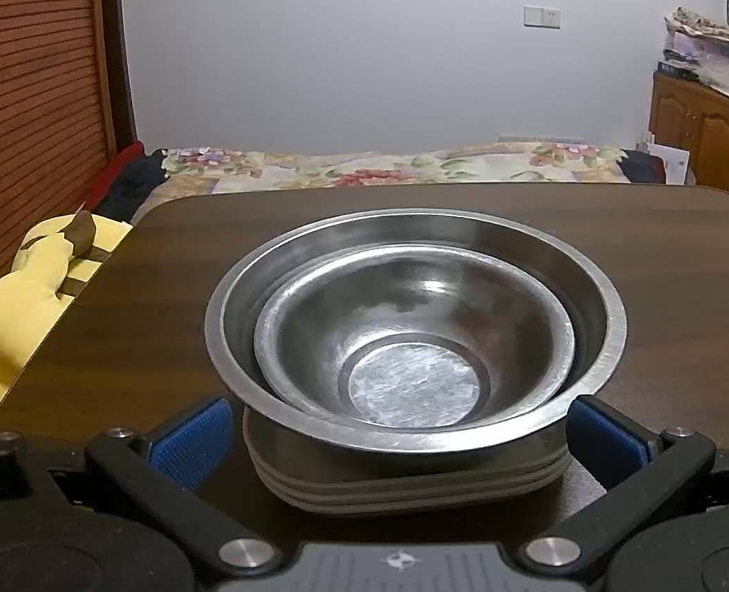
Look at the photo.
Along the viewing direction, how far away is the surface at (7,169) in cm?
82 cm

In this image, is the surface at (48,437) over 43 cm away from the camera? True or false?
false

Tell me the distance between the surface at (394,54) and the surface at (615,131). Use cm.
112 cm

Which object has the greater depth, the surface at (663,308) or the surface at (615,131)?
the surface at (615,131)

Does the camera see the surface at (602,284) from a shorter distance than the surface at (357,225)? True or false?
true

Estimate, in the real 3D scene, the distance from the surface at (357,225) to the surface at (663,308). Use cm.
23 cm

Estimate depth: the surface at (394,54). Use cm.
208 cm

